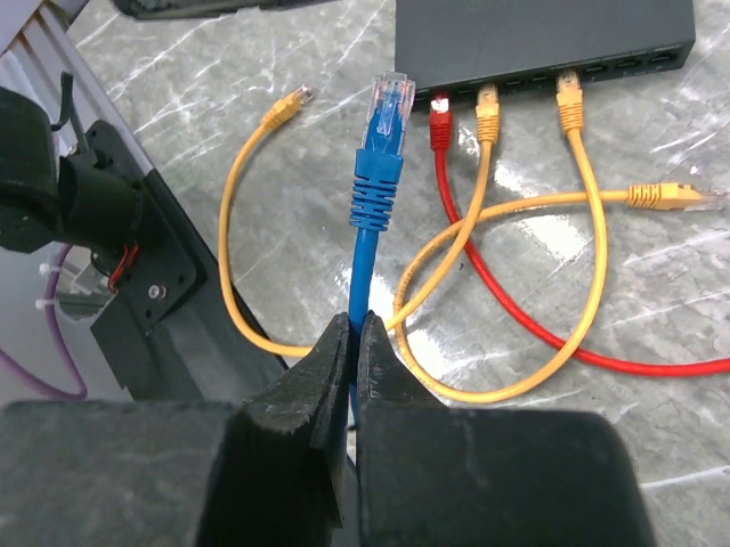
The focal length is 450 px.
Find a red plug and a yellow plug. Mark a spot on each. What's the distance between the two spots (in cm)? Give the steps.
Red plug: pixel (441, 119), depth ≈ 27.3 cm
Yellow plug: pixel (285, 108), depth ≈ 32.5 cm
Gap across the image ≈ 10.8 cm
Depth gap = 32.5 - 27.3 = 5.2 cm
Distance = √(gap across the image² + depth gap²) = √(10.8² + 5.2²) = 12.0 cm
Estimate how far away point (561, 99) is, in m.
0.25
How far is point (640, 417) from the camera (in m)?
0.23
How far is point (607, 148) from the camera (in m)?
0.25
